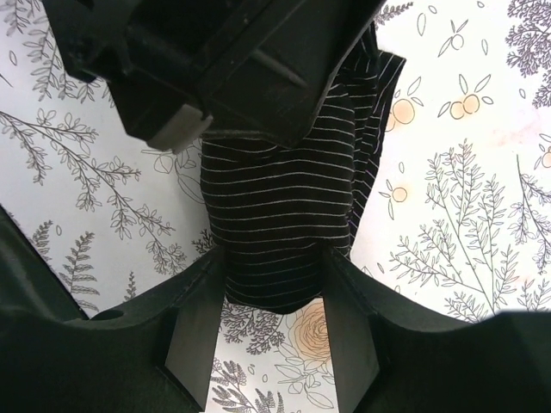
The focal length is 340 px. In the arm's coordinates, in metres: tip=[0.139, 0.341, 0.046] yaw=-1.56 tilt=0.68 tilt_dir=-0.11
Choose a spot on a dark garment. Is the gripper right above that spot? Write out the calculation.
Dark garment: at (280, 202)
Going straight down, the gripper lands at: (272, 253)
Error right in the picture ≈ 0.002 m
Error up in the picture ≈ 0.025 m
Picture right, in the arm's axes = (cos(yaw), sin(yaw)) = (cos(-1.56), sin(-1.56)) = (0.011, -1.000)
Picture up, in the arm's axes = (-sin(yaw), cos(yaw)) = (1.000, 0.011)
Move = error right * picture right + error up * picture up = 0.002 * (0.011, -1.000) + 0.025 * (1.000, 0.011) = (0.025, -0.002) m
New position = tip + move = (0.139, 0.341) + (0.025, -0.002) = (0.164, 0.339) m
Distance to move = sqrt(0.025^2 + (-0.002)^2) = 0.025 m
Lined up (within 0.02 m)? 0.025 >= 0.02, so no
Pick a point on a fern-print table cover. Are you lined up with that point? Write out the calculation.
Fern-print table cover: at (454, 236)
Going straight down, the gripper lands at: (272, 253)
Error right in the picture ≈ 0.106 m
Error up in the picture ≈ -0.003 m
Picture right, in the arm's axes = (cos(yaw), sin(yaw)) = (cos(-1.56), sin(-1.56)) = (0.011, -1.000)
Picture up, in the arm's axes = (-sin(yaw), cos(yaw)) = (1.000, 0.011)
Move = error right * picture right + error up * picture up = 0.106 * (0.011, -1.000) + (-0.003) * (1.000, 0.011) = (-0.002, -0.106) m
New position = tip + move = (0.139, 0.341) + (-0.002, -0.106) = (0.137, 0.235) m
Distance to move = sqrt((-0.002)^2 + (-0.106)^2) = 0.106 m
Lined up (within 0.02 m)? 0.106 >= 0.02, so no
